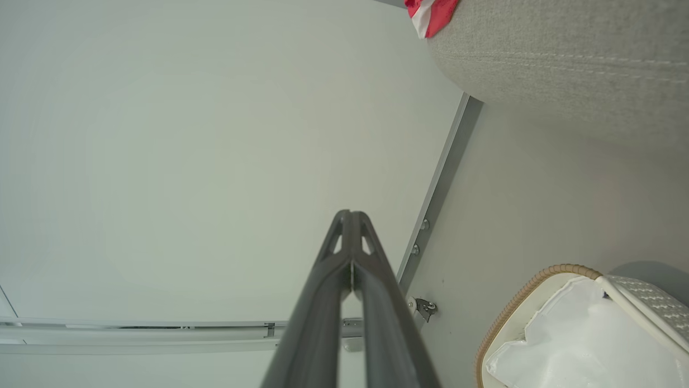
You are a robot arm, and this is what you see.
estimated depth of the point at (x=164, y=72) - 573 mm
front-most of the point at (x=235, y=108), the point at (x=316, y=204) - the point at (x=235, y=108)
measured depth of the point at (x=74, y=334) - 700 mm
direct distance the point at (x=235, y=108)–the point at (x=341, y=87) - 241 mm
